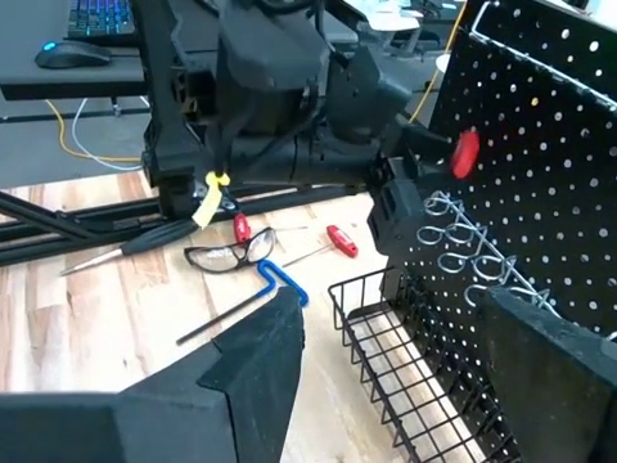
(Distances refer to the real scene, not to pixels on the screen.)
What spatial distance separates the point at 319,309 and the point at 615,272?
0.40m

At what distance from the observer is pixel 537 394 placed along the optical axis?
71mm

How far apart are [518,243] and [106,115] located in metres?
2.52

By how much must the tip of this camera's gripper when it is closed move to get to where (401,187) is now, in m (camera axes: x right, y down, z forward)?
(0.047, -0.052, 0.195)

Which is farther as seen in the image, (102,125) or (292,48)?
(102,125)

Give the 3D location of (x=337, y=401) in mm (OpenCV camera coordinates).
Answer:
(36, 205, 496)

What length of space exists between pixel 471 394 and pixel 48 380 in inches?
18.81

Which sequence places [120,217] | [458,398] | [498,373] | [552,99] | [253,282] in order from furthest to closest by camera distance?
[120,217]
[253,282]
[458,398]
[552,99]
[498,373]

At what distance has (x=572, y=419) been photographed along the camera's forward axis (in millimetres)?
62

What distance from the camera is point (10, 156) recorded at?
207.1 centimetres

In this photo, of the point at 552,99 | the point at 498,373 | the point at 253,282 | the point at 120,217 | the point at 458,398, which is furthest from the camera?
the point at 120,217

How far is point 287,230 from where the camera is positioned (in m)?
0.73

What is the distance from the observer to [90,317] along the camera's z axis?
56.9 centimetres

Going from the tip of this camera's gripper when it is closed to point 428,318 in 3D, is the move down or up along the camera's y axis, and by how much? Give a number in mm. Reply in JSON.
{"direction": "down", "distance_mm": 88}

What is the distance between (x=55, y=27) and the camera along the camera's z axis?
3.338ft

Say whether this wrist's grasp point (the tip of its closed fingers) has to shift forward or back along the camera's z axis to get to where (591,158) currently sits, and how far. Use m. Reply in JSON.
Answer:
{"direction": "forward", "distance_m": 0.164}

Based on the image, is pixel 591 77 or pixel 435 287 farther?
pixel 435 287

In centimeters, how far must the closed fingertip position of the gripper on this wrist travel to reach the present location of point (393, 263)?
45.8

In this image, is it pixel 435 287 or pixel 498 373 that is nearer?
pixel 498 373

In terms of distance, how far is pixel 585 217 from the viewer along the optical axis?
28.3 centimetres

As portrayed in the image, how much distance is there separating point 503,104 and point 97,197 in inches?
26.56

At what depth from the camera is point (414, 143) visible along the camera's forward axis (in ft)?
1.23

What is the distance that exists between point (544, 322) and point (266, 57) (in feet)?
0.69

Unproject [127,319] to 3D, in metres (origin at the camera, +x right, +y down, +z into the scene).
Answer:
(-0.234, 0.115, 0.569)

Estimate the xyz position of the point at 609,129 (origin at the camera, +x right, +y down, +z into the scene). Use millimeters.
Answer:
(202, -69, 256)

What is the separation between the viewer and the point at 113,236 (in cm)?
67.0

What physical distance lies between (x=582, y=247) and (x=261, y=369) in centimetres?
30.4
